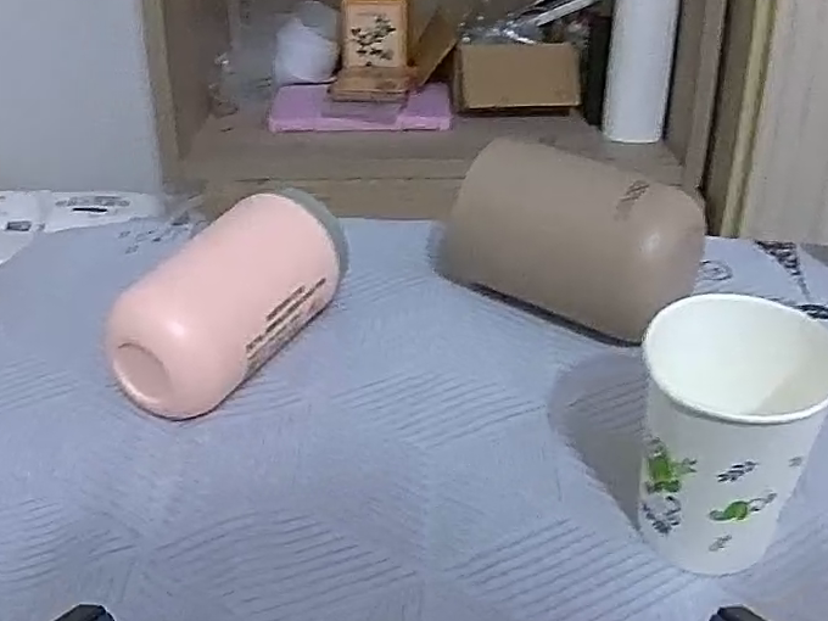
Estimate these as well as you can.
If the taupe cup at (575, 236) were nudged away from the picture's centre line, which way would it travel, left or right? right
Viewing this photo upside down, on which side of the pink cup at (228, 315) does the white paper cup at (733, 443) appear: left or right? left
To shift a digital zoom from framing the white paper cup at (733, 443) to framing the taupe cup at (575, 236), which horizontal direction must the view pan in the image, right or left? left
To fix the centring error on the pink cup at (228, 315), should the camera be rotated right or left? left
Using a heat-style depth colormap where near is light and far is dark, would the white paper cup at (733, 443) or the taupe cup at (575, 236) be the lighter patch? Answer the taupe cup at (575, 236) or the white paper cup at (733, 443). the white paper cup
